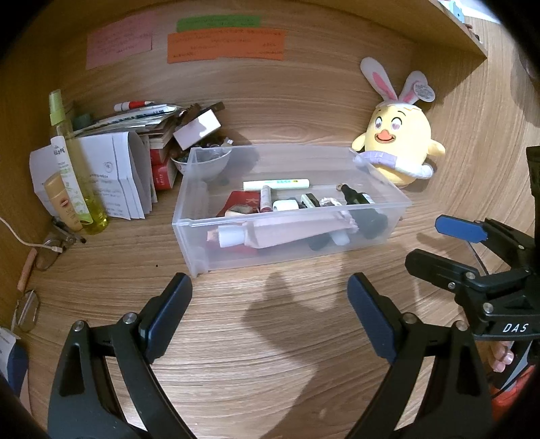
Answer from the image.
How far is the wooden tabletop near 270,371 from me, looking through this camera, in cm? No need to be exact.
14 centimetres
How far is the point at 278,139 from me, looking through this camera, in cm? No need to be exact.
41 centimetres
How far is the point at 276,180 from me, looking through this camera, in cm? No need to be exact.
32 centimetres
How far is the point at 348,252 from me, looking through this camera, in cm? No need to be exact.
25 centimetres
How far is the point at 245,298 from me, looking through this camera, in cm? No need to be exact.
19 centimetres
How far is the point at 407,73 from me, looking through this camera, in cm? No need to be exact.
33 centimetres
